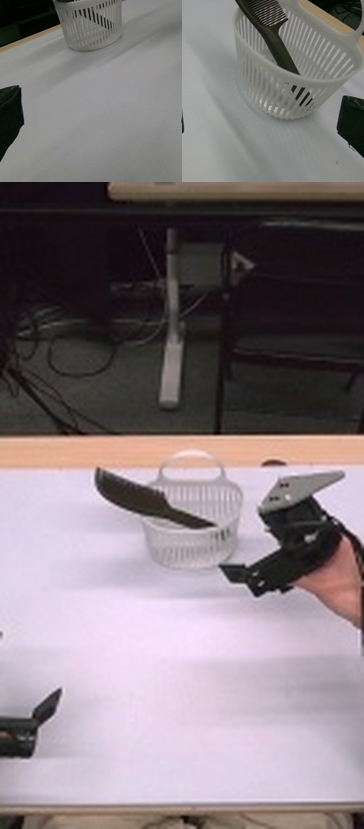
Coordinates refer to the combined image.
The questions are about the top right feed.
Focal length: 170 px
Question: Check which of the spot at column 325, row 17 and the comb located at column 274, row 33 is farther from the camera. Tell me briefly.
Answer: That would be the spot at column 325, row 17.

Question: What's the z-distance of the spot at column 260, row 126 from the camera? Round it. Tell me briefly.
Answer: Depth: 21cm.

Question: How far does the camera sit from the spot at column 256, row 94? Round it. Tell me briefly.
Answer: Around 20cm.

Question: Work out how far the spot at column 202, row 113 is from the camera's viewpoint. Round it. Tell me briefly.
Answer: Looks like 20cm.

Question: From the camera's point of view, how much farther is the spot at column 229, row 24 than the spot at column 250, row 61? Round it. Tell me briefly.
Answer: 15cm farther.

